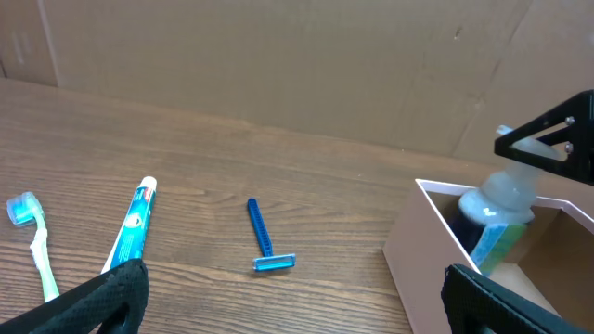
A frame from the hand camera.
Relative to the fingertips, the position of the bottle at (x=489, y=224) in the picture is higher.
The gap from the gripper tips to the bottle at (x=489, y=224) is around 26.6 cm.
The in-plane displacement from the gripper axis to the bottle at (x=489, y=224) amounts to 18.4 cm right and 10.2 cm down.
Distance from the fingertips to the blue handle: 26.2 cm.
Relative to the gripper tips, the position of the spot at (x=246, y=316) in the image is lower.
